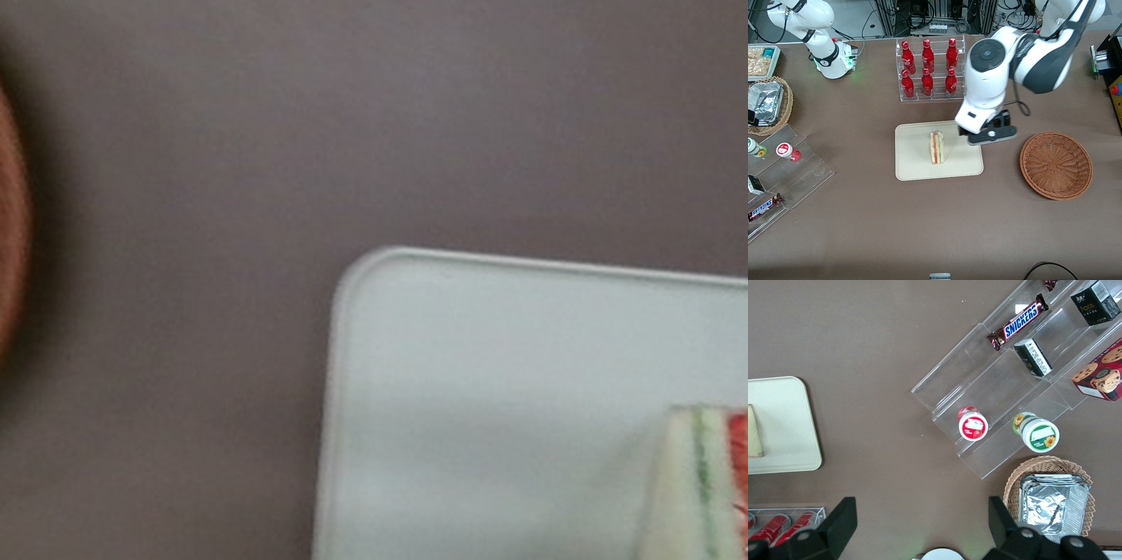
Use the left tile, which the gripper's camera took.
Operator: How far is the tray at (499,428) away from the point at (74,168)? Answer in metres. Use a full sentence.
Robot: The direct distance between the tray at (499,428) and the point at (74,168) works out to 0.256 m.
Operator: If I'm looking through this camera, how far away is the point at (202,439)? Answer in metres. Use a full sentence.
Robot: In camera coordinates, the point at (202,439) has a depth of 0.492 m.
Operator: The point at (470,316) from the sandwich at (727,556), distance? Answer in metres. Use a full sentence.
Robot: Measured point to point, the point at (470,316) and the sandwich at (727,556) are 0.161 m apart.
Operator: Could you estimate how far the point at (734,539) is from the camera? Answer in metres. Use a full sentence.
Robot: The image puts the point at (734,539) at a depth of 0.425 m.
